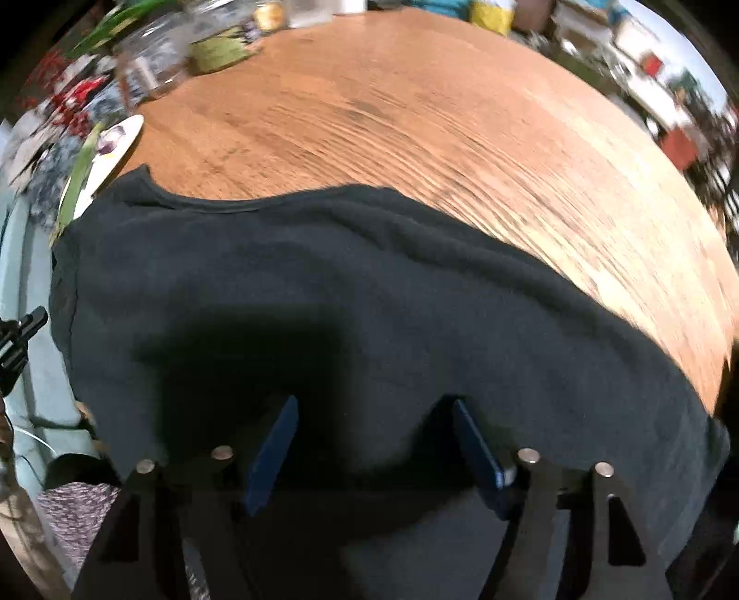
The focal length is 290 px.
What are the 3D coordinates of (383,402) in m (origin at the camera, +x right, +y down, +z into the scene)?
(0.006, 0.039, 0.128)

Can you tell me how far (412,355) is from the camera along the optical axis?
0.438ft

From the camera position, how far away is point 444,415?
12.6 centimetres

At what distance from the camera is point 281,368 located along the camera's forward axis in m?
0.132

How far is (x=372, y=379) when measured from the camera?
0.429 feet

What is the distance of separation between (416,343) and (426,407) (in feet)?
0.101

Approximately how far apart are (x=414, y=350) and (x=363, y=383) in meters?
0.029

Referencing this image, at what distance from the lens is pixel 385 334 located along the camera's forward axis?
13.6 cm

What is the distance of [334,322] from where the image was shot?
5.38 inches

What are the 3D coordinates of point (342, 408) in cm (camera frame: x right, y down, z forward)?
(-1.3, 4.1, 12.7)

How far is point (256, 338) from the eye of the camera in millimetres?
136

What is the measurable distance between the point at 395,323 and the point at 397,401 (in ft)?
0.121

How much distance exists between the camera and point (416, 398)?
129mm

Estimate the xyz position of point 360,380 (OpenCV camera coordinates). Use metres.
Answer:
(-0.005, 0.029, 0.131)

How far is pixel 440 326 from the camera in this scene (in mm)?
135

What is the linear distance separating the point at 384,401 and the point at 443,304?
0.055 m
